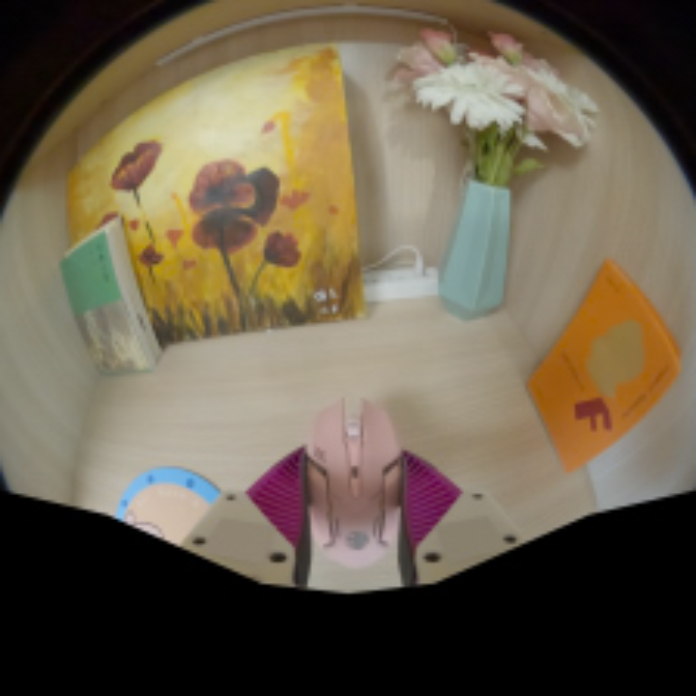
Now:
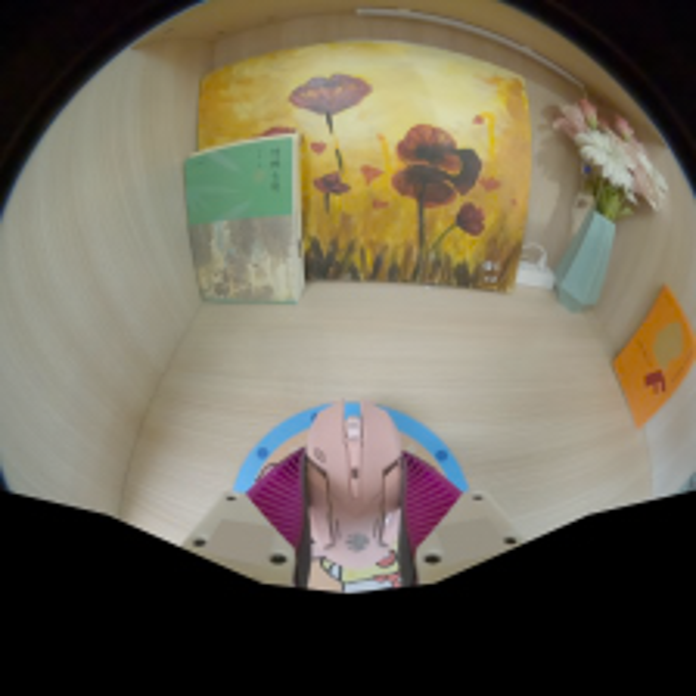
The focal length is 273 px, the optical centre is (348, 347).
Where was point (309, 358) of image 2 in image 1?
[150, 426]
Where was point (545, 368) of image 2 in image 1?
[390, 416]
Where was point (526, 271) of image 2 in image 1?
[398, 283]
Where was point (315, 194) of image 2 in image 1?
[142, 269]
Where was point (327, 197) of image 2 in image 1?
[151, 269]
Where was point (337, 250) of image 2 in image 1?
[172, 315]
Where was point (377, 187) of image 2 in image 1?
[183, 248]
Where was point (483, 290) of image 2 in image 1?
[325, 323]
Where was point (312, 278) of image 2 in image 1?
[164, 343]
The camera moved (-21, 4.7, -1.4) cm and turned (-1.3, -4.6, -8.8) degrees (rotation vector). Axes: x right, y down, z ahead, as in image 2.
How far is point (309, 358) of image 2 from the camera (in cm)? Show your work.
In image 1: (150, 426)
Lens distortion: too large to triangulate
Depth by eye ≈ 31.8 cm
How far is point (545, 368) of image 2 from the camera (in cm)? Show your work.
In image 1: (390, 416)
Lens distortion: too large to triangulate
Depth by eye ≈ 29.6 cm
